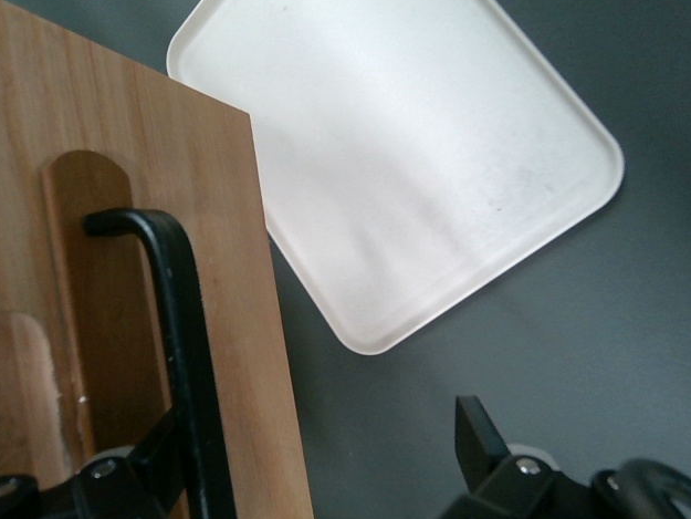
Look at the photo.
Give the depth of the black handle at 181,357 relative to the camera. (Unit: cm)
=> 12.0 centimetres
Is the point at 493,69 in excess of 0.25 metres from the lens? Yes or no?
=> yes
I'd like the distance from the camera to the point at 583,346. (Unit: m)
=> 0.328 metres
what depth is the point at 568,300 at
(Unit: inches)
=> 13.0 inches
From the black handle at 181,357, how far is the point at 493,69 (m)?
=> 0.323 metres
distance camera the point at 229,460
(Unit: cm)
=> 17.5 centimetres
